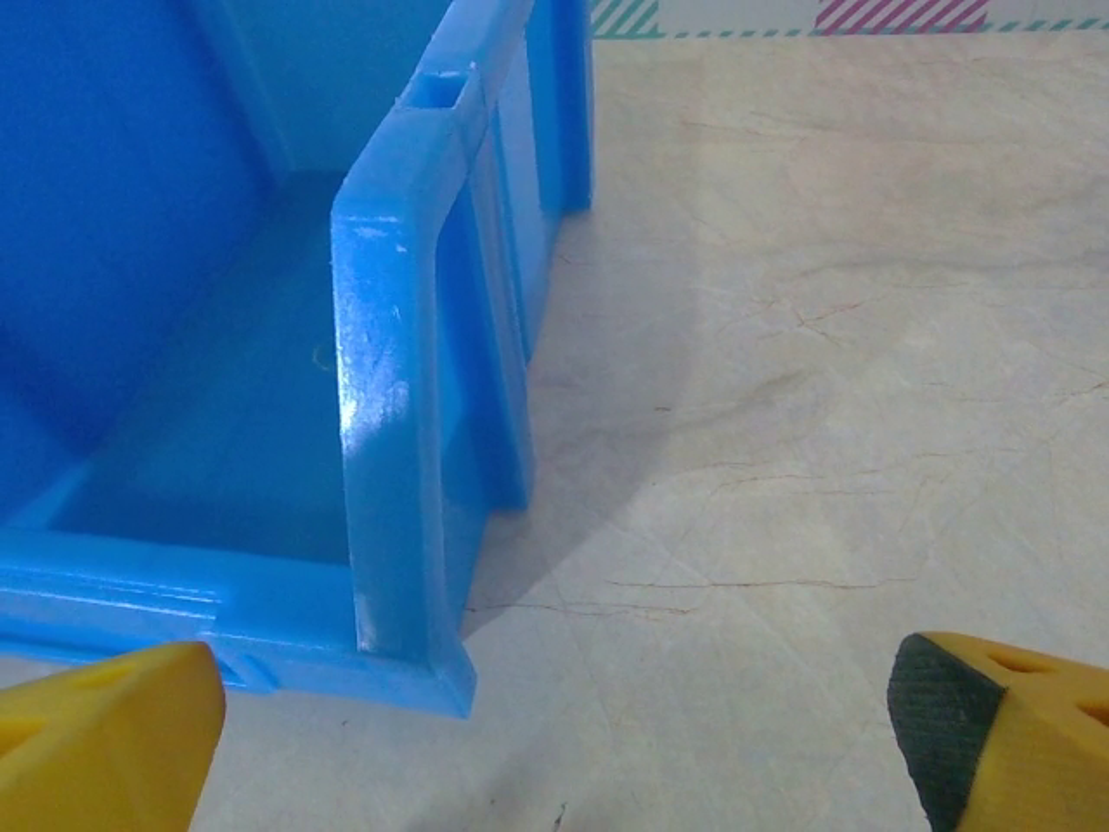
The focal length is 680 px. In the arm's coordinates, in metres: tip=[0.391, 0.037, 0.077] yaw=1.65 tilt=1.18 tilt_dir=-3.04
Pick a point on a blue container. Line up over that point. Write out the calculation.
Blue container: pixel (274, 264)
Going straight down, the gripper lands at: (577, 790)
Error right in the image ≈ -0.111 m
Error up in the image ≈ 0.183 m
Image right, in the arm's axes = (cos(yaw), sin(yaw)) = (cos(1.65), sin(1.65)) = (-0.079, 0.997)
Image up, in the arm's axes = (-sin(yaw), cos(yaw)) = (-0.997, -0.079)
Move = error right × image right + error up × image up = -0.111 × (-0.079, 0.997) + 0.183 × (-0.997, -0.079) = (-0.174, -0.125) m
Goal = tip + move = (0.391, 0.037) + (-0.174, -0.125) = (0.217, -0.088) m
Distance to move = √((-0.174)² + (-0.125)²) = 0.214 m
Lined up already (within 0.02 m)? 0.214 ≥ 0.02, so no
